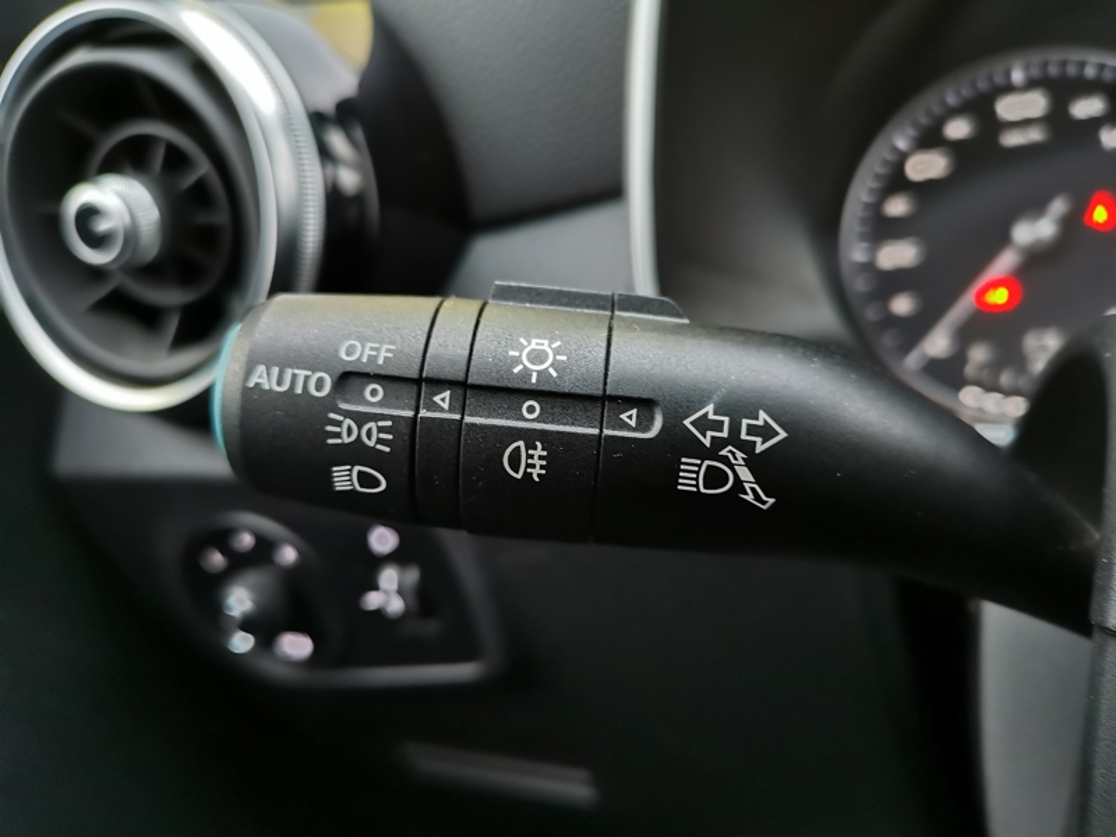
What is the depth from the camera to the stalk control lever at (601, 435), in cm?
12.7
